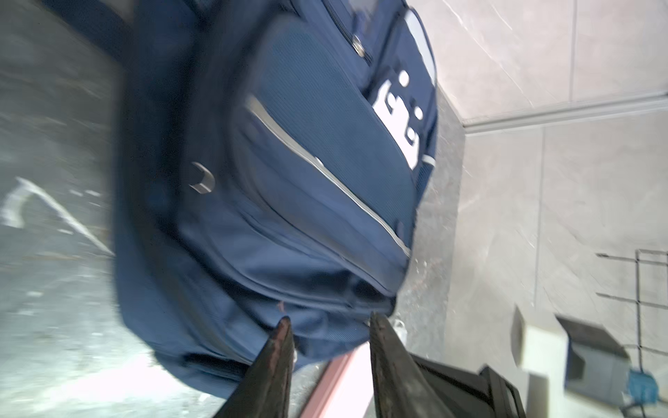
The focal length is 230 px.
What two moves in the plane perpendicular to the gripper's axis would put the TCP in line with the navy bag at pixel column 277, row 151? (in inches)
1.5 to the left; 1.7 up

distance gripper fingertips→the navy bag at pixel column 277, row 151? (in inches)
4.5

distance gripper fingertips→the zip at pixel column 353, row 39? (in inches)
9.5

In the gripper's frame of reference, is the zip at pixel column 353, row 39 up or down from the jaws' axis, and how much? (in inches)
4.6 up

